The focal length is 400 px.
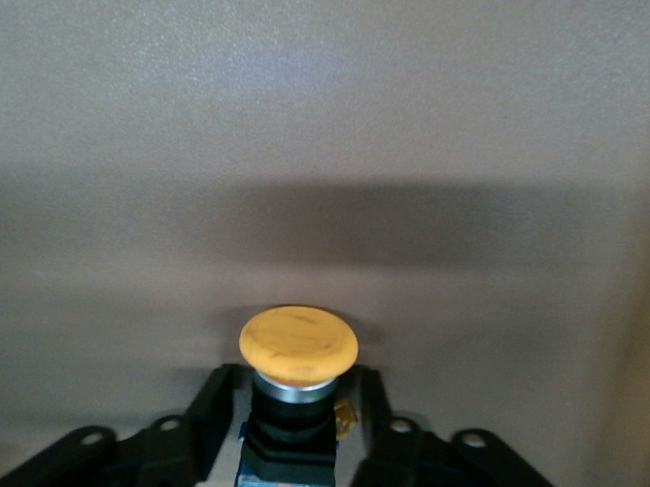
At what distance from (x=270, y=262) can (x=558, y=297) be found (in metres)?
0.105

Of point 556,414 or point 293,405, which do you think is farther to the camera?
point 556,414

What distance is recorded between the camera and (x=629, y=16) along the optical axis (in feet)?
0.396

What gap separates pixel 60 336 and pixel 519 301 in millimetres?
170

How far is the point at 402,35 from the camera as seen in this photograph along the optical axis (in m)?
0.121

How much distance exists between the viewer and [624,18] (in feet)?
0.396

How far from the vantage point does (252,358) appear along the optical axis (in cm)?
12.1

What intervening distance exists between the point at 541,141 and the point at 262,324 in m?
0.109

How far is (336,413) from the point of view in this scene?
0.145m

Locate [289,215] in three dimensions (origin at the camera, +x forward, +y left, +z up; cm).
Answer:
(13.6, 1.2, 0.9)

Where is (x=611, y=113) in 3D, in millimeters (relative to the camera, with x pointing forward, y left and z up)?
(128, -93, 42)

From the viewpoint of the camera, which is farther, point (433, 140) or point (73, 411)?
point (73, 411)

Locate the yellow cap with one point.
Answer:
(299,345)

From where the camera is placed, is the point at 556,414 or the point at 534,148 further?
the point at 556,414

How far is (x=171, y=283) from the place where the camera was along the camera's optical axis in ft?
0.467

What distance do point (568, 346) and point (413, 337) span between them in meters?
0.059

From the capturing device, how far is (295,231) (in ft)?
0.451

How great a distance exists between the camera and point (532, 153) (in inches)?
5.15
